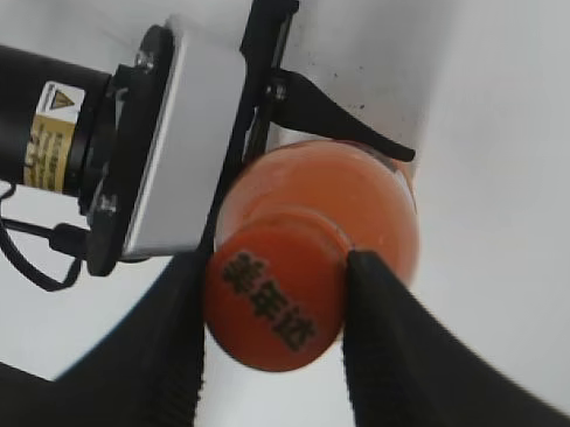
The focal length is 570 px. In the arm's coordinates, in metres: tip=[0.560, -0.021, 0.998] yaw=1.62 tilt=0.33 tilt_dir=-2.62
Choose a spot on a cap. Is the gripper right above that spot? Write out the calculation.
Cap: pixel (275, 303)
Spot straight below the gripper: (277, 295)
Gap right in the image: about 0.001 m
Gap up in the image: about 0.003 m
Image right, in the arm's axes = (cos(yaw), sin(yaw)) = (cos(1.62), sin(1.62)) = (-0.049, 0.999)
Image up, in the arm's axes = (-sin(yaw), cos(yaw)) = (-0.999, -0.049)
Move = gap right * image right + gap up * image up = 0.001 * (-0.049, 0.999) + 0.003 * (-0.999, -0.049) = (-0.003, 0.001) m
Target = tip + move = (0.560, -0.021) + (-0.003, 0.001) = (0.557, -0.020) m
Distance to move = sqrt((-0.003)^2 + 0.001^2) = 0.003 m
Lined up (within 0.02 m)? 0.003 < 0.02, so yes
